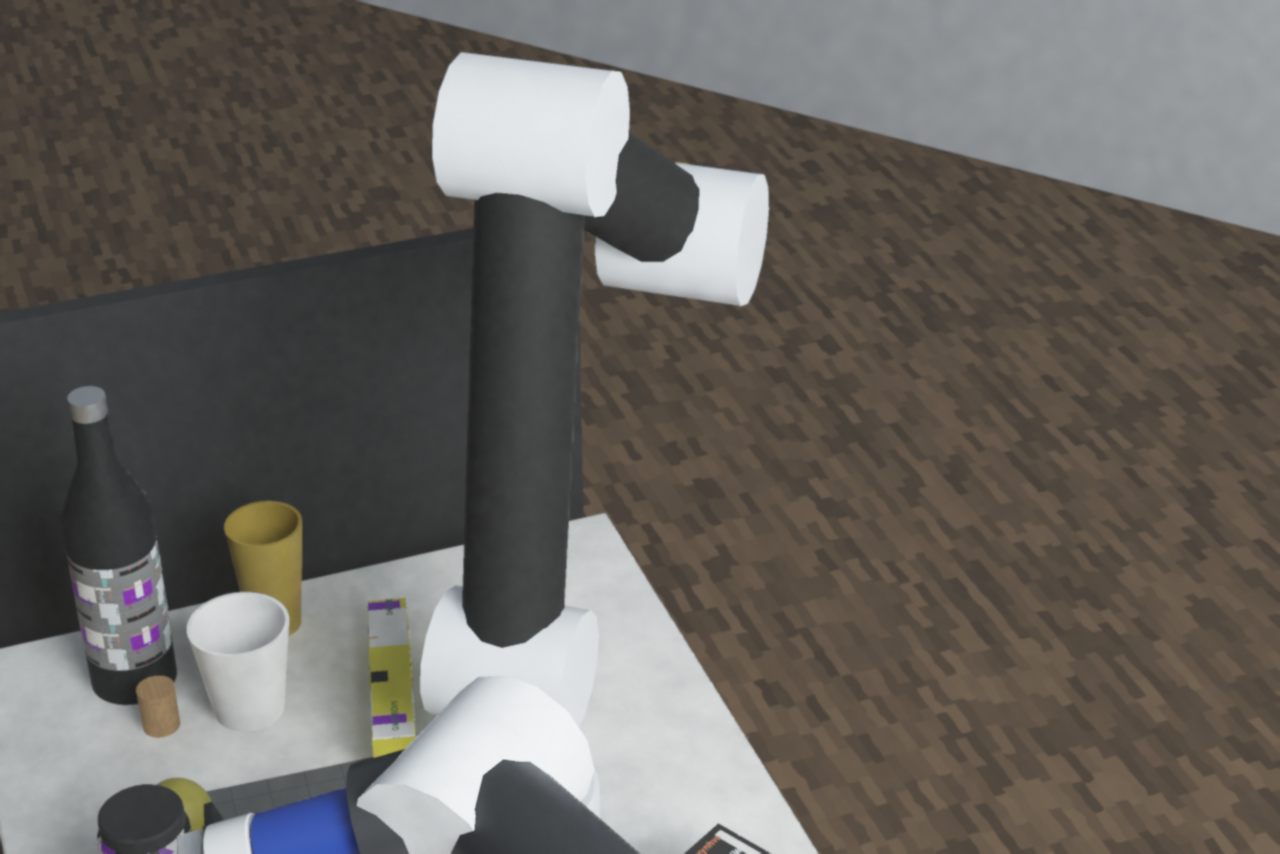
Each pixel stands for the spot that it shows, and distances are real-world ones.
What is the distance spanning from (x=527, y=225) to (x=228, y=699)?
1.867ft

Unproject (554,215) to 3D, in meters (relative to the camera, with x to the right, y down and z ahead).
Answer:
(-0.060, -0.149, 1.518)

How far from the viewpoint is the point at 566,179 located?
1.483 m

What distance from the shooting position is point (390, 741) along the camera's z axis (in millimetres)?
1788

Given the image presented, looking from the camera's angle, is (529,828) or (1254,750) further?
(1254,750)

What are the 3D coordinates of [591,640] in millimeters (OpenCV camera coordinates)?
(-38, 169, 1699)

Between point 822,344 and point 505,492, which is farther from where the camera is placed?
point 822,344

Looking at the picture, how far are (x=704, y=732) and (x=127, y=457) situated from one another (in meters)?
0.608

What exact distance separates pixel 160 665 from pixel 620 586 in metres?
0.433

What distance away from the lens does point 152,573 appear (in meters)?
1.846

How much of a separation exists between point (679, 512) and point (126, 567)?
1.581m

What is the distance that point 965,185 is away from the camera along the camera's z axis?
4.228 meters

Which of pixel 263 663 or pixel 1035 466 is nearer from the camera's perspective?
pixel 263 663

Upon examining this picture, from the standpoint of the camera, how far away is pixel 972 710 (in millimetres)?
2938

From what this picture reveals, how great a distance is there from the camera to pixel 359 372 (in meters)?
2.065

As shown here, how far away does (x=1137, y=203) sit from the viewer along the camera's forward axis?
4.165m

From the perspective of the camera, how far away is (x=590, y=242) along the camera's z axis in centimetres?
403.7
